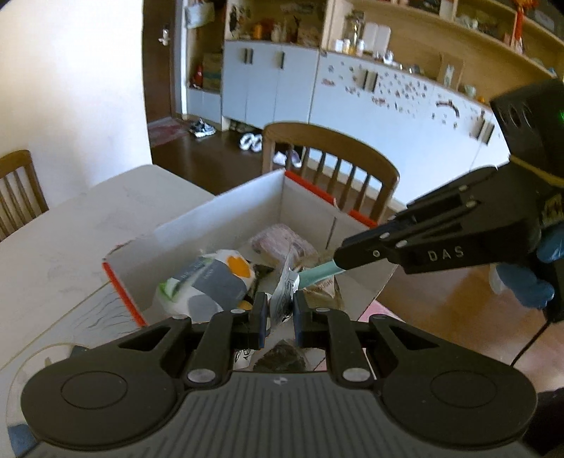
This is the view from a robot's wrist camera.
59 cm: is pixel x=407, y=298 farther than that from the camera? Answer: Yes.
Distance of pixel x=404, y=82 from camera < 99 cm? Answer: No.
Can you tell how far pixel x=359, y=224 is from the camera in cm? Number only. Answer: 32.7
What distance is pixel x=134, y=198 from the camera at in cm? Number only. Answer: 46.8
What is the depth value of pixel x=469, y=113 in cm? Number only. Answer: 116.2
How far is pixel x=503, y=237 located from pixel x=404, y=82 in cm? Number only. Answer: 170.8
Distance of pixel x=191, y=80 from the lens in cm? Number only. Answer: 245.2
